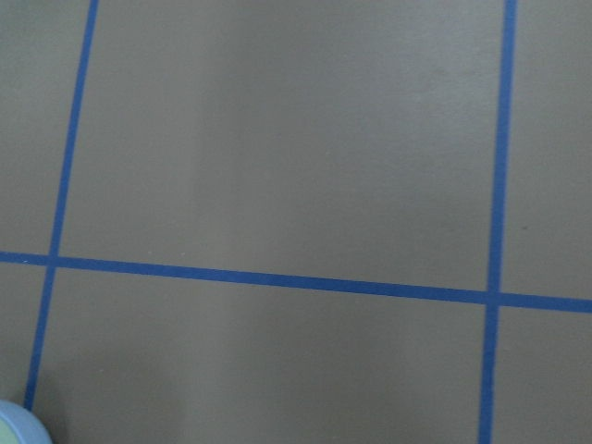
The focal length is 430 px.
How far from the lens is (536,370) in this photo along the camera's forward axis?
1.059 ft

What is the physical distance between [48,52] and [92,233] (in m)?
0.20

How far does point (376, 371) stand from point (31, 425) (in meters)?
0.28

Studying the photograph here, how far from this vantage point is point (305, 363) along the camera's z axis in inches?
13.88

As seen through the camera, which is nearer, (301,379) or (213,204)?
(301,379)

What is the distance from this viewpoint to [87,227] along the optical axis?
404 mm

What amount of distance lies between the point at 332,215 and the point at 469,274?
4.70 inches

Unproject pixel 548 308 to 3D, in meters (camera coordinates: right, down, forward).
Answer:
(0.194, 0.068, 0.327)

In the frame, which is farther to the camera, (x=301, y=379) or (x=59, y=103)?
(x=59, y=103)

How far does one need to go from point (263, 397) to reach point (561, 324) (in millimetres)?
242

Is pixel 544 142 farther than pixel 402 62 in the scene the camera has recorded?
No

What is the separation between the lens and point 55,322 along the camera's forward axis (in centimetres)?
39.6

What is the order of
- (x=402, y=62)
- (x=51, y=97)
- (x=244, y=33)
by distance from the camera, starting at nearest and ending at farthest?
1. (x=402, y=62)
2. (x=244, y=33)
3. (x=51, y=97)

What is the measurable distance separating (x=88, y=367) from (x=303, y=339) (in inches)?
7.83

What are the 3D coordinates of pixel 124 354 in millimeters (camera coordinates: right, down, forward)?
(-153, 120, 380)

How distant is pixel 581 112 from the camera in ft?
1.12

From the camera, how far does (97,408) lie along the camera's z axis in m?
0.38

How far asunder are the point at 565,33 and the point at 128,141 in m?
0.40

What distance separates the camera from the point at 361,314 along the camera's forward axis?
350mm

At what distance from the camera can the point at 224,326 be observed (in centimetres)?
36.9

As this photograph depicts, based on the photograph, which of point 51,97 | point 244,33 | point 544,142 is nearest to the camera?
point 544,142

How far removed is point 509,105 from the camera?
0.35 meters

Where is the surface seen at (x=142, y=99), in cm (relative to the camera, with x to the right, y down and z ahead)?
(-14.8, -11.7, 41.1)
